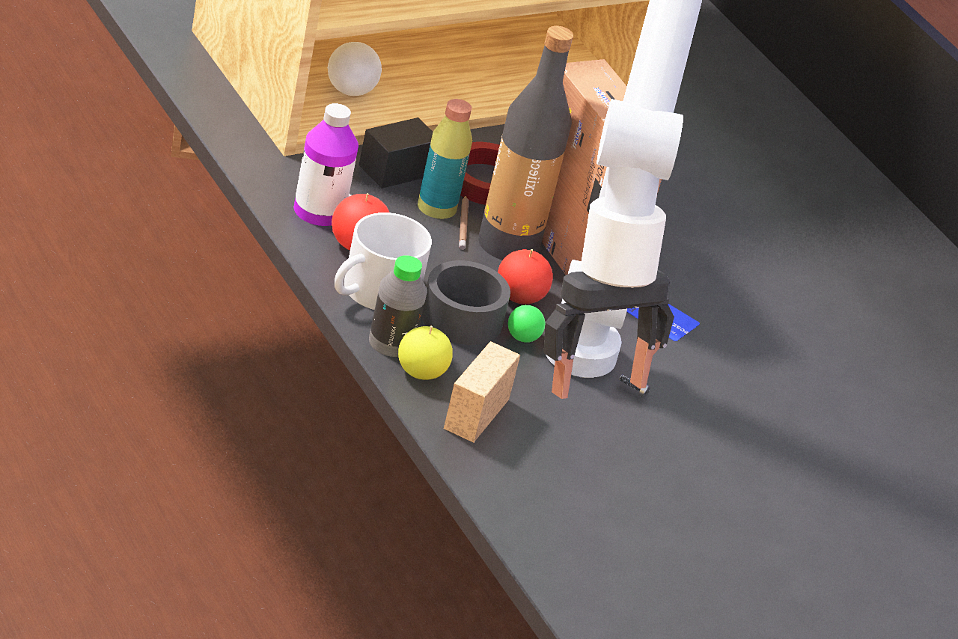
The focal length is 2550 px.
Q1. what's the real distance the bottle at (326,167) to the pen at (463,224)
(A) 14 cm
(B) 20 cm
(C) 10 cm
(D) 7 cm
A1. B

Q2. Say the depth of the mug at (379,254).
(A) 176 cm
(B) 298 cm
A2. B

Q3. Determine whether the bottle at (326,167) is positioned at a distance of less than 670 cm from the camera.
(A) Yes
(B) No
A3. A

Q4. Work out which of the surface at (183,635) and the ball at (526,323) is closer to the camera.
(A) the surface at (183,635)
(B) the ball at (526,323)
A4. B

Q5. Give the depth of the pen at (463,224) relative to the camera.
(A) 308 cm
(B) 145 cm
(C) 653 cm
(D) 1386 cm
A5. A

